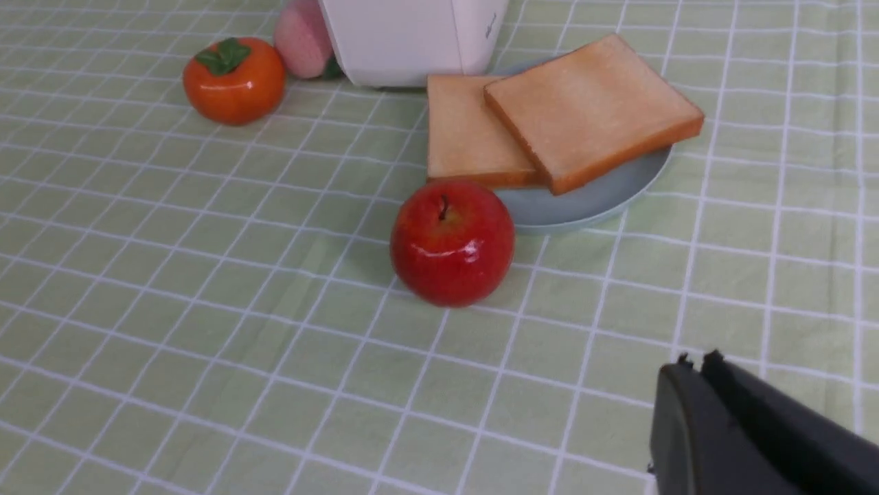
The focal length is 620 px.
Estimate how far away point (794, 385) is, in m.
0.347
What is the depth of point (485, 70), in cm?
54.4
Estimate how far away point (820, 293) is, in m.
0.378
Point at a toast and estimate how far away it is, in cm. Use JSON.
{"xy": [590, 111], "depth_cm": 45.5}
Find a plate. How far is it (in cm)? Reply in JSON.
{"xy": [544, 214], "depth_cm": 45.4}
